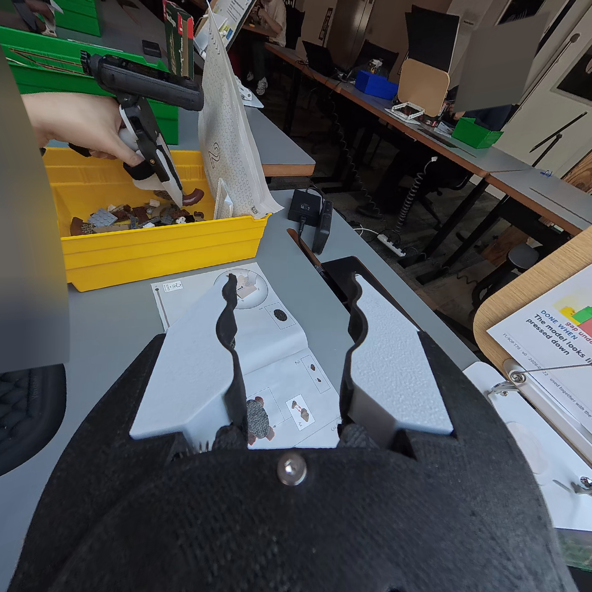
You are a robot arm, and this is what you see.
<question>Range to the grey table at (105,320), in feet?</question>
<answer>roughly 1.1 ft</answer>
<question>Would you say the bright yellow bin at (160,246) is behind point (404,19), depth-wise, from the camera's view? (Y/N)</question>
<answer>N</answer>
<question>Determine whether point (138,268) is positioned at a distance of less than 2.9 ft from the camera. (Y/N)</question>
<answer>Y</answer>
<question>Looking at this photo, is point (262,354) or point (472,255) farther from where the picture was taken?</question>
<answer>point (472,255)</answer>
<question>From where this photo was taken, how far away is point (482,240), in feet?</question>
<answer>roughly 8.2 ft</answer>
